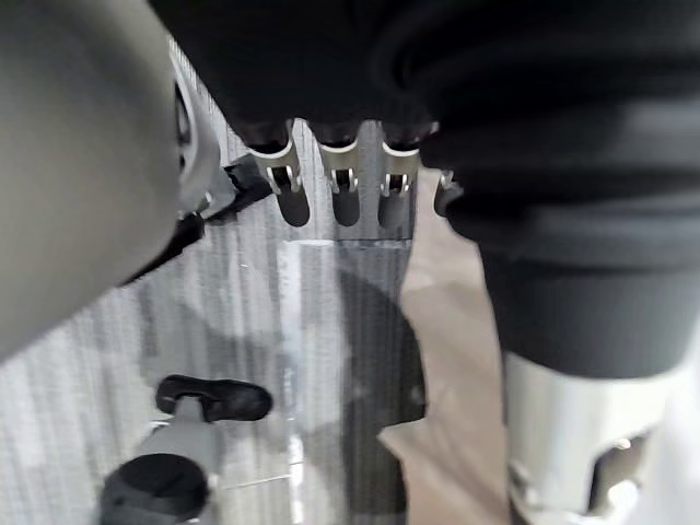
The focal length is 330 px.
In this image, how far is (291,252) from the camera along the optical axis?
61.8cm

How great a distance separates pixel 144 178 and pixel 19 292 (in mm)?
72

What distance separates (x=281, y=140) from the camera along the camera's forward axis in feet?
0.40

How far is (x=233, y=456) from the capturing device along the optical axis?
0.68 m

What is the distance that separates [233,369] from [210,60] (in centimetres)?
65.2

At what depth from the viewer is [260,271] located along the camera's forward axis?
61.5 centimetres

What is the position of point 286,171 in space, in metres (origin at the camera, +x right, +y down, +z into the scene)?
(-0.031, -0.043, 0.140)

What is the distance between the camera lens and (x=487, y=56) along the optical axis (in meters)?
0.05

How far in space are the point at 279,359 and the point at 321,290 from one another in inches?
6.31

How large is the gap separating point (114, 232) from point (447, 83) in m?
0.15

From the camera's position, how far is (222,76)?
0.247ft

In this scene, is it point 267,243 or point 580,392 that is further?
point 267,243

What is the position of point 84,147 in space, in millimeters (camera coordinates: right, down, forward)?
(-97, -45, 117)

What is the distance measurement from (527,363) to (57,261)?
152 millimetres

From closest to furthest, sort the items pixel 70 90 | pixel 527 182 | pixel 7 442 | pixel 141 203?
1. pixel 527 182
2. pixel 70 90
3. pixel 141 203
4. pixel 7 442

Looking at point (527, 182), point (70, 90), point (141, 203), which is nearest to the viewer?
point (527, 182)

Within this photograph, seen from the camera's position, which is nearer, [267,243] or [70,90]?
[70,90]

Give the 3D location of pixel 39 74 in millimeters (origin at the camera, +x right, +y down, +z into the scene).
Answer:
(-98, -61, 100)

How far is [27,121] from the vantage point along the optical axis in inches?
3.84

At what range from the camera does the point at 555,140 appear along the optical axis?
0.155 feet

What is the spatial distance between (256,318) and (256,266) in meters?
0.10

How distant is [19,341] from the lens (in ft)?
0.39
